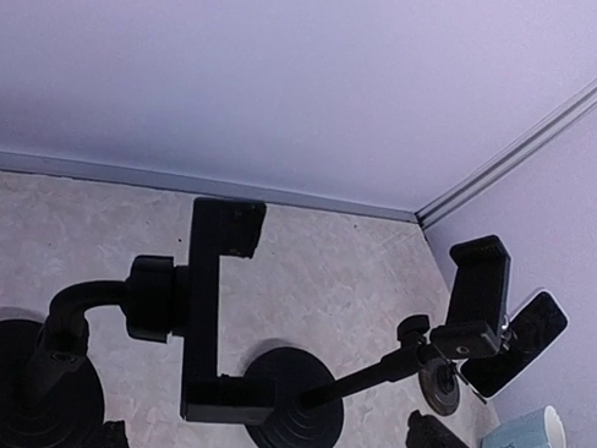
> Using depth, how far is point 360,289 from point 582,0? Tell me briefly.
That's roughly 469mm.
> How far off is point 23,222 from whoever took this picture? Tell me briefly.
Somewhere near 298mm.
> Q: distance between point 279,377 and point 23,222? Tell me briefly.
That's roughly 255mm.
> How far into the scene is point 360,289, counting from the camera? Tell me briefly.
That's 545mm.
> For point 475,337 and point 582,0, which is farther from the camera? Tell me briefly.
point 582,0
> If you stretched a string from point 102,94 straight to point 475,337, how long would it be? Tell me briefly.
~330mm
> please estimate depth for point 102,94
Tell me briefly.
Point 102,94 sits about 328mm away.
